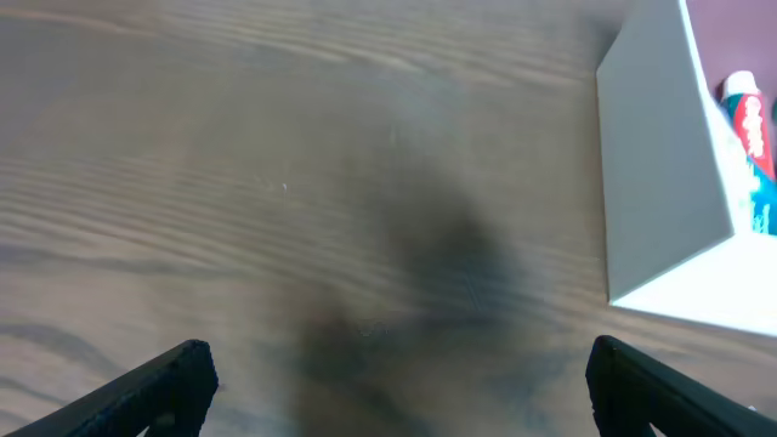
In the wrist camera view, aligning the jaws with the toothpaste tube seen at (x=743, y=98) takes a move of 239 mm right and 29 mm up.
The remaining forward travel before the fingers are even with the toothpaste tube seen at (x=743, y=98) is 203 mm.
